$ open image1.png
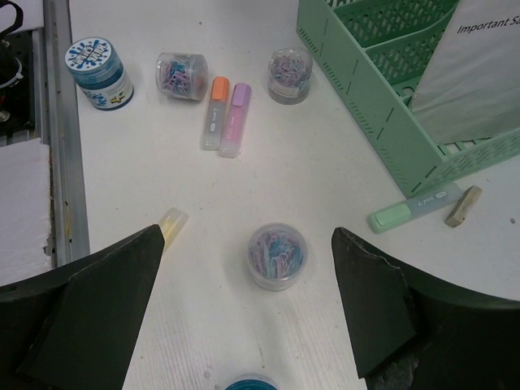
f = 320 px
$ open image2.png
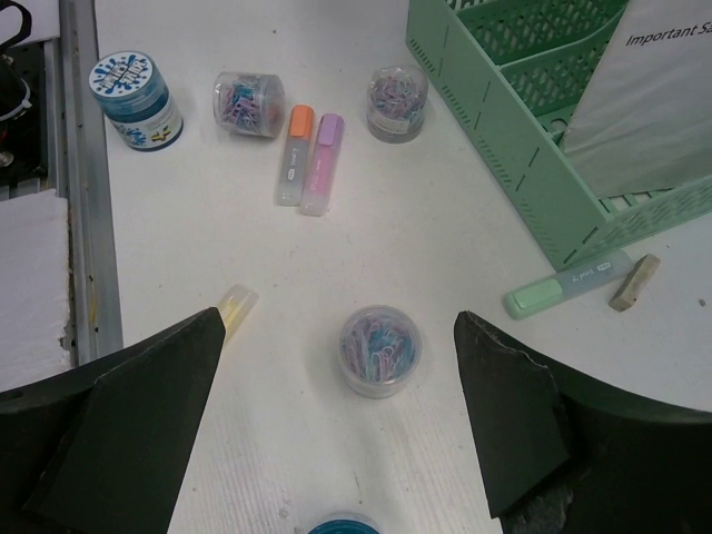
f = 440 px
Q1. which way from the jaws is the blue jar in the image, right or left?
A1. Left.

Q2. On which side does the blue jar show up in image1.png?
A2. Left.

